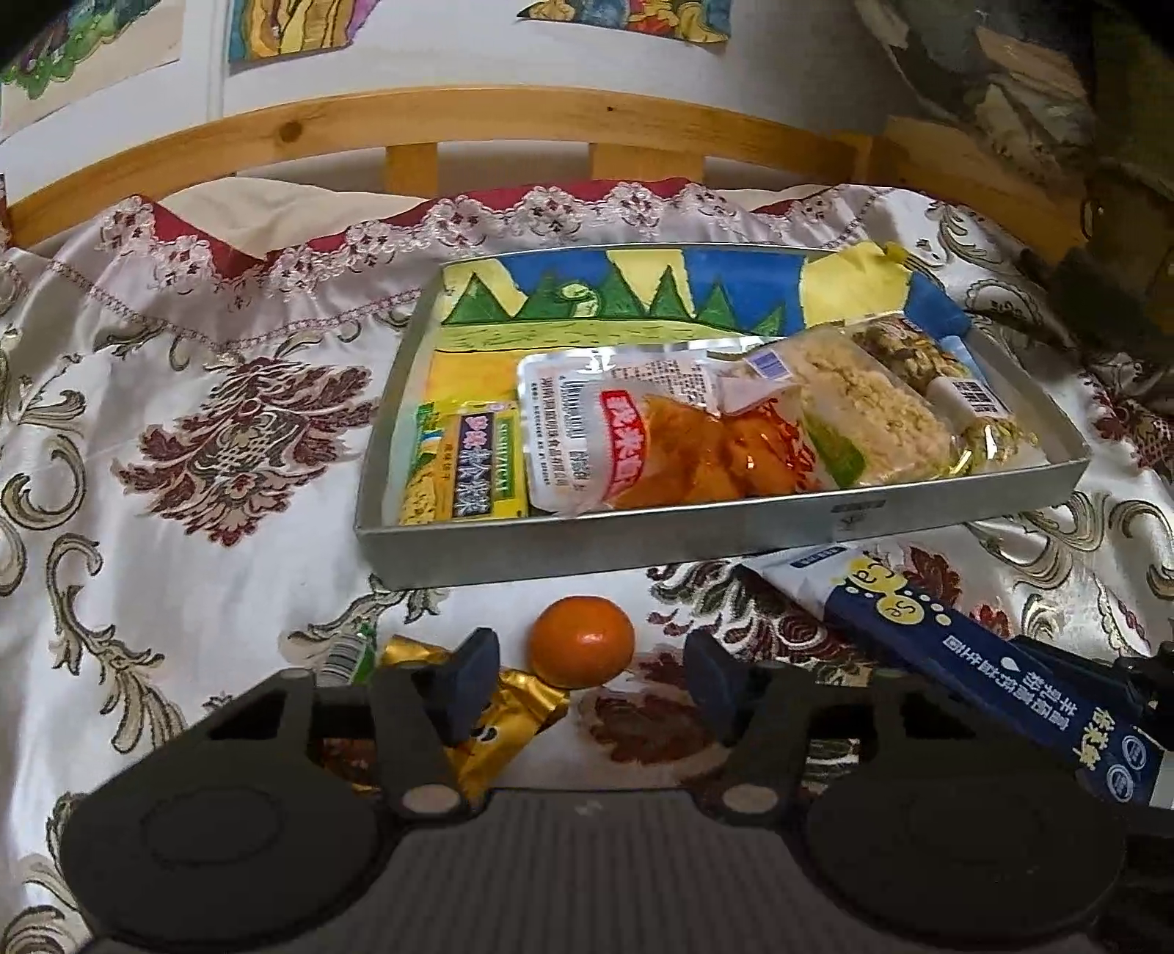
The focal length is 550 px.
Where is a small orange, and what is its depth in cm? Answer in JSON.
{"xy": [582, 641], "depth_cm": 16.0}
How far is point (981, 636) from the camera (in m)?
0.135
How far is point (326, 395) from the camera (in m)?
0.279
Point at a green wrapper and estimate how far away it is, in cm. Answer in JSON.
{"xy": [353, 654], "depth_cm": 16.6}
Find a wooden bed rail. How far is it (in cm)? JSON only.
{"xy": [514, 125], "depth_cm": 38.9}
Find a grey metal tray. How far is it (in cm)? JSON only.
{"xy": [734, 525], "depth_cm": 18.8}
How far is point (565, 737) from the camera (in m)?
0.156
